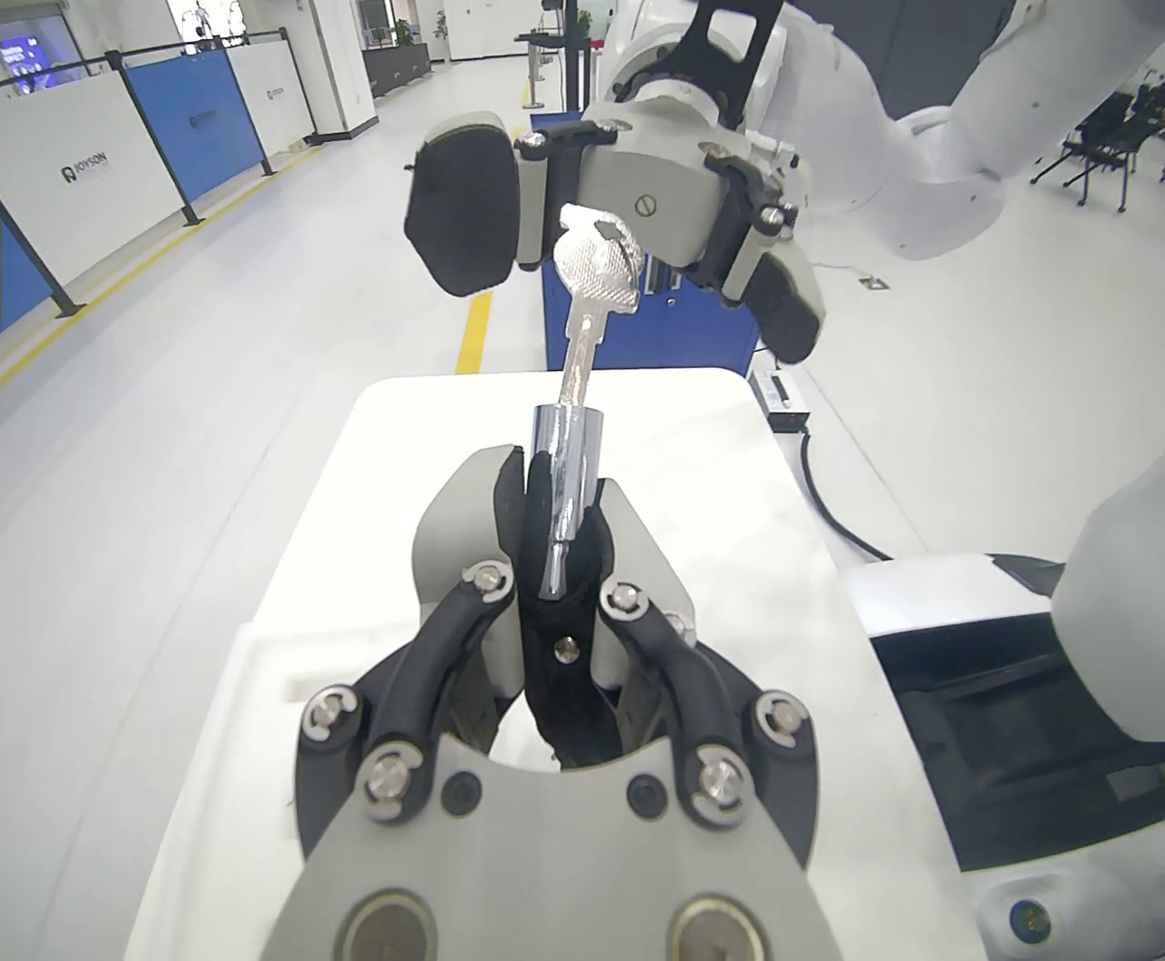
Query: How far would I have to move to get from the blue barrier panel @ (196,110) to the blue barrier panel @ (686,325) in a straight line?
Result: ~453.7 cm
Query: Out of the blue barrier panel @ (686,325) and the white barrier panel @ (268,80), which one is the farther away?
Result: The white barrier panel is further away.
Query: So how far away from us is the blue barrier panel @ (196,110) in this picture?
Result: It's about 311.9 cm away.
